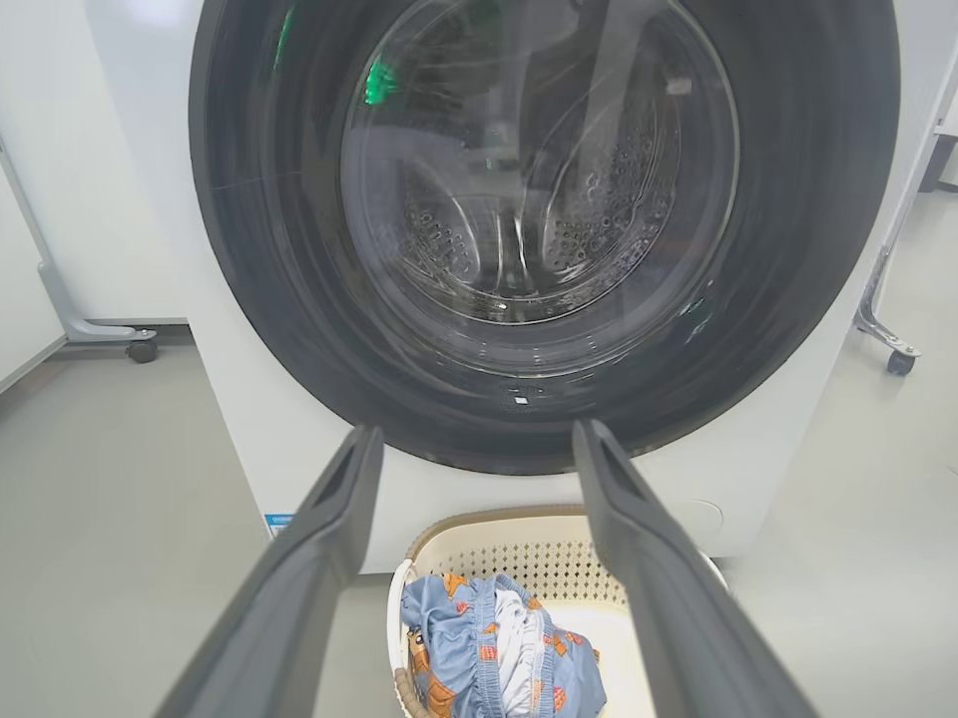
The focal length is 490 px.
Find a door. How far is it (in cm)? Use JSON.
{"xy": [278, 248], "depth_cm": 36.0}
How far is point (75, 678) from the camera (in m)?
0.50
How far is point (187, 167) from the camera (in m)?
0.34
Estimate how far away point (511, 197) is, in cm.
41.4
